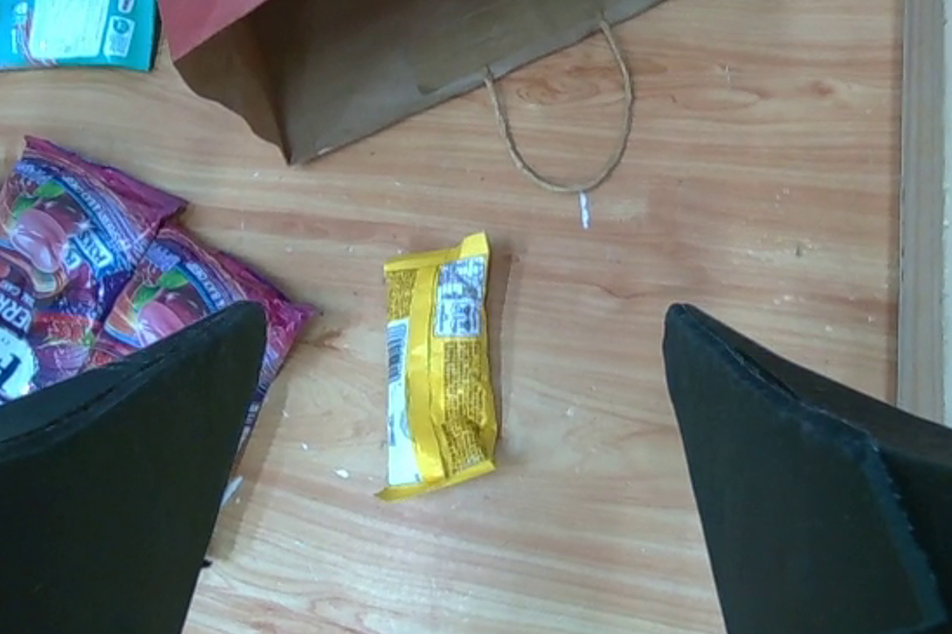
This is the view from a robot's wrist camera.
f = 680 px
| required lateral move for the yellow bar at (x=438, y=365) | Left. |
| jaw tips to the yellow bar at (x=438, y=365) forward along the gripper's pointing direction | 8.1 centimetres. |
